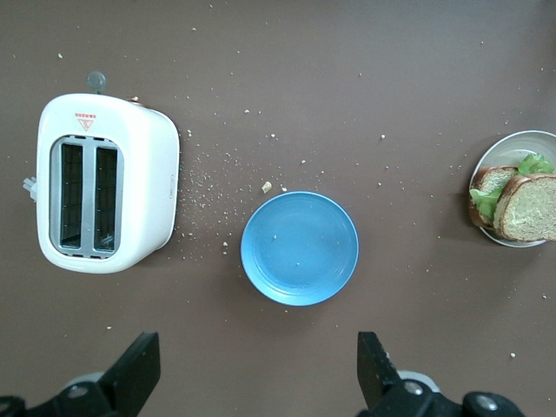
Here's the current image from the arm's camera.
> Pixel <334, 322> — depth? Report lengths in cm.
61.1 centimeters
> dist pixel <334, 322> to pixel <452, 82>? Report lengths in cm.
45.8 centimeters
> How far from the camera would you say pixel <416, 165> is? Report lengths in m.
0.571 meters
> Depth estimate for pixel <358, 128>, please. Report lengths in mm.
559 millimeters
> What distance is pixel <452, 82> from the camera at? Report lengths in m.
0.553 meters
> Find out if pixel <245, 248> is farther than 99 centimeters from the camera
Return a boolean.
false
